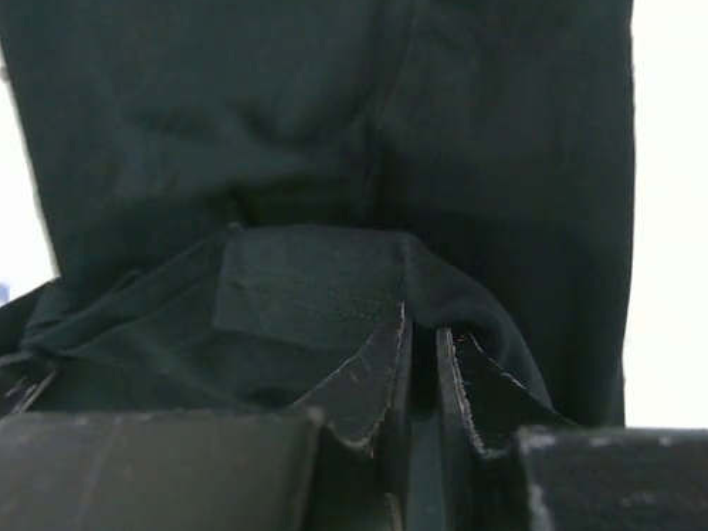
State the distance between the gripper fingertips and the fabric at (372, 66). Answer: 8.4 cm.
